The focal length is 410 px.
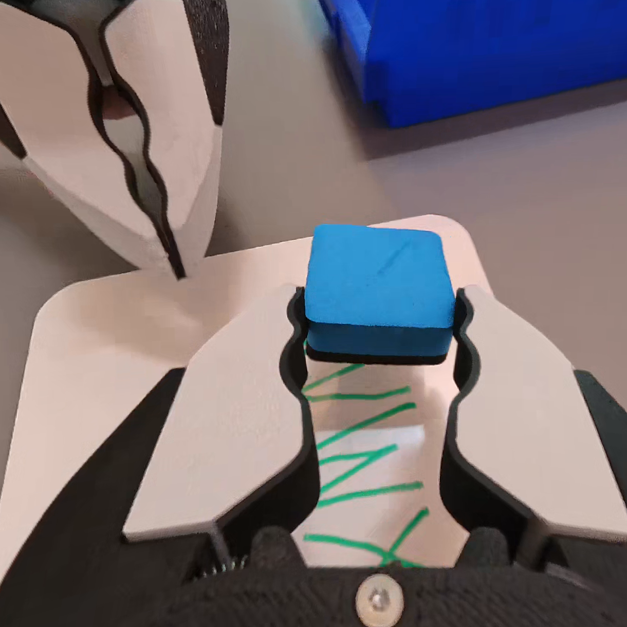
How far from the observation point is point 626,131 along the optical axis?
0.236 m

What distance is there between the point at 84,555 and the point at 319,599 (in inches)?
1.38

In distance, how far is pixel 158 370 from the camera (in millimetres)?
213

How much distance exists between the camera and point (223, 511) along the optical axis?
0.067 m

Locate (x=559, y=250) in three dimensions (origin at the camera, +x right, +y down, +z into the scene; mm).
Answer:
(135, -34, 205)

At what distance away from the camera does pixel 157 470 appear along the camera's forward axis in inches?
2.95

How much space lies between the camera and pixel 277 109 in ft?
0.964

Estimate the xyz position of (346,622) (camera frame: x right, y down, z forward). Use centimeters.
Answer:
(0.4, 3.6, 4.8)

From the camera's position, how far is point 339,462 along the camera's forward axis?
0.578ft

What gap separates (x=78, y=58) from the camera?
5.58 inches

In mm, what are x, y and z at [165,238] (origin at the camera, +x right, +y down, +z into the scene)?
(-50, -27, 158)

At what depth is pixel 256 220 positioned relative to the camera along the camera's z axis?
249 mm

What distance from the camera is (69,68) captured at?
0.464ft
